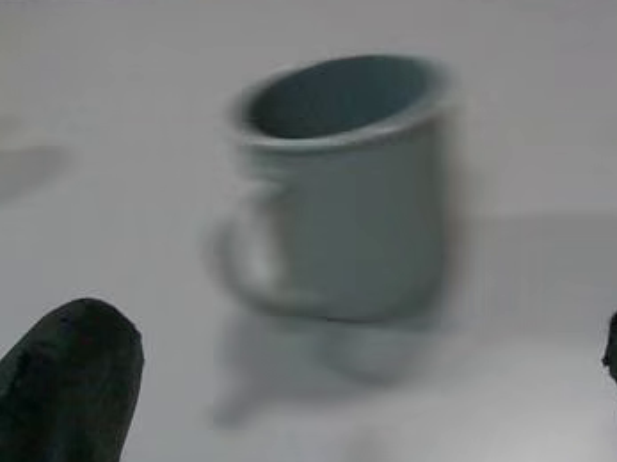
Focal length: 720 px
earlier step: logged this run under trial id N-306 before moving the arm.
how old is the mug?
i can't tell the mug's age from a photo.
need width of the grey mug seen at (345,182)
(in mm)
77 mm
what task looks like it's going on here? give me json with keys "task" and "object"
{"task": "reaching to grasp, or just releasing", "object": "mug"}
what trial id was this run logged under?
trial id N-306
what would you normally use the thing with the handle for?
it's normally used for drinking things like coffee or tea.
